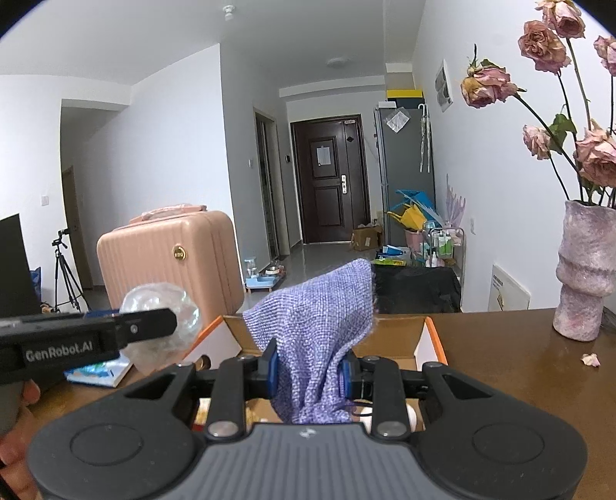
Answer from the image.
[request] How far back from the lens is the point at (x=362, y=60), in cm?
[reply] 288
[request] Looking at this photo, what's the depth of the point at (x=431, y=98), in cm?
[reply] 207
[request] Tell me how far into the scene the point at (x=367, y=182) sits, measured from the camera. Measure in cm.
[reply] 434
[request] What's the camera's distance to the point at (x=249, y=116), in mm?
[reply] 2927
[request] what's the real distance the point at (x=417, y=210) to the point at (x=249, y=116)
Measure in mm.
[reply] 2172
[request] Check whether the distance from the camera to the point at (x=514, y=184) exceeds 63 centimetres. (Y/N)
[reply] Y.
